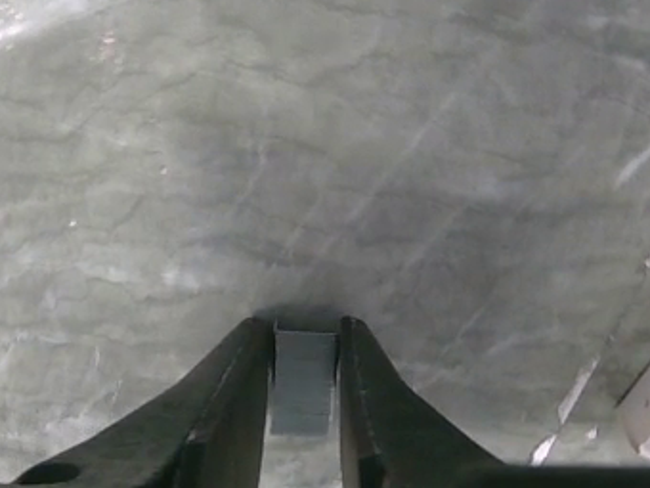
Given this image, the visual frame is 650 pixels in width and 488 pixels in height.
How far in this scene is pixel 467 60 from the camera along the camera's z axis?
0.126 m

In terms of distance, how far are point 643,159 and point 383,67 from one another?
5.0 cm

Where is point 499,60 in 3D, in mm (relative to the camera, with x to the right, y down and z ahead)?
(29, -31, 126)

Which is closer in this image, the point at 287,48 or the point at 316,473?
the point at 287,48

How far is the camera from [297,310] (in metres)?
0.149

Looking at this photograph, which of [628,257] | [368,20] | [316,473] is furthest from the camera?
[316,473]

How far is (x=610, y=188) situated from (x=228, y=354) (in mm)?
75

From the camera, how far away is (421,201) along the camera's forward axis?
0.138m

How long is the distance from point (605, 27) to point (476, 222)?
0.131 feet

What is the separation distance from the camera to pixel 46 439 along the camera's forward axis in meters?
0.164

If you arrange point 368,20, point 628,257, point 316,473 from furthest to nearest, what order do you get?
point 316,473 → point 628,257 → point 368,20

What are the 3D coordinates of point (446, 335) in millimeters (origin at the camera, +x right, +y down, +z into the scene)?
(24, 18, 152)

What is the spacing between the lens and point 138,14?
4.81 inches

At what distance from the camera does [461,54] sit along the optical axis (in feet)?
0.411

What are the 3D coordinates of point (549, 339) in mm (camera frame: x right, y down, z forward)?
(45, 19, 152)

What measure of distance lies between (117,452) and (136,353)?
75 millimetres

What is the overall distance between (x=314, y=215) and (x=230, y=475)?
5.8cm

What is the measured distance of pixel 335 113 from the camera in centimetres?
13.0

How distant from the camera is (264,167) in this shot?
135 mm

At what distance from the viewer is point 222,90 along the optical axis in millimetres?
128

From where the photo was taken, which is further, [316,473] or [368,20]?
[316,473]
